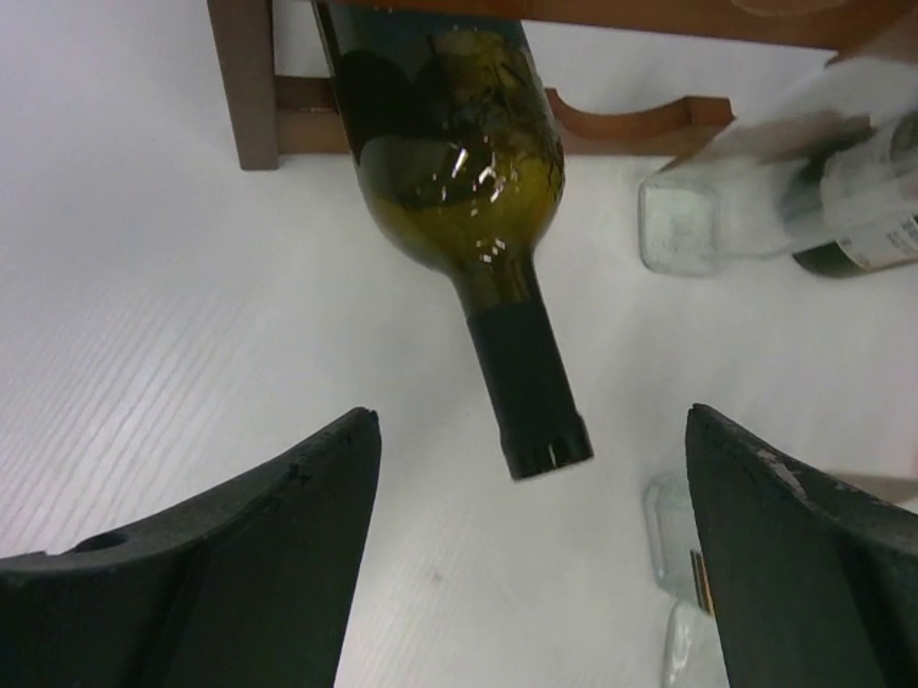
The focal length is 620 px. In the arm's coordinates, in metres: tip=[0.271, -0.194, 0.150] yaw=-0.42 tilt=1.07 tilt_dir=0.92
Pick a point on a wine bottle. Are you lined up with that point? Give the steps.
Wine bottle: at (455, 146)
Where the gripper would land if lowered straight down: (411, 427)
Gap right in the image ≈ -0.007 m (measured in the arm's xy plane; from this camera angle, the point appears right of the landing spot)
Gap up in the image ≈ 0.089 m
Image right, in the arm's axes = (cos(yaw), sin(yaw)) = (cos(-0.42), sin(-0.42)) = (0.913, -0.408)
Image up, in the arm's axes = (-sin(yaw), cos(yaw)) = (0.408, 0.913)
Move = gap right × image right + gap up × image up = -0.007 × (0.913, -0.408) + 0.089 × (0.408, 0.913) = (0.030, 0.084) m
New position = tip + move = (0.271, -0.194) + (0.030, 0.084) = (0.301, -0.110) m
Length of the move = √(0.030² + 0.084²) = 0.089 m
Lined up (within 0.02 m)? 0.089 ≥ 0.02, so no
